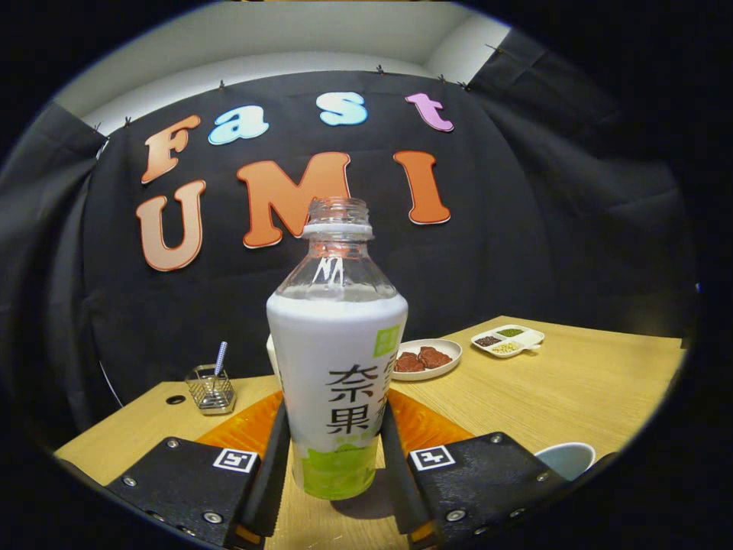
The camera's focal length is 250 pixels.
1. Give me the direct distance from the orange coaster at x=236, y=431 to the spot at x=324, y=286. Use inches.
approx 3.4in
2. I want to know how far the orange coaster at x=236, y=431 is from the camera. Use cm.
I'd say 7.8cm.
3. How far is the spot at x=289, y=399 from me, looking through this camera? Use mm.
Close to 94mm.
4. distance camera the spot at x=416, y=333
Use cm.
Estimated at 73.0cm.
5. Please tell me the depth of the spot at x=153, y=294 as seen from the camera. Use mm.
Roughly 548mm.
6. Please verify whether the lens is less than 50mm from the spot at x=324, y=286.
No.
